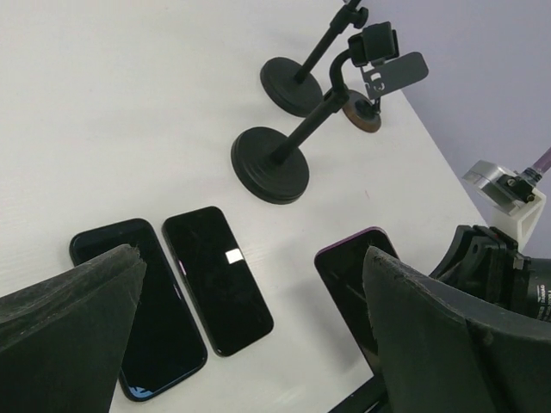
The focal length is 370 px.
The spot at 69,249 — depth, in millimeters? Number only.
311
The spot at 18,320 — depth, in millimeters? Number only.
74
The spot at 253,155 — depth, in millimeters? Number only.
471
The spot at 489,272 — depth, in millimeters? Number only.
300
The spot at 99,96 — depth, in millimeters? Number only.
405
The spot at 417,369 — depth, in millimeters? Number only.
95
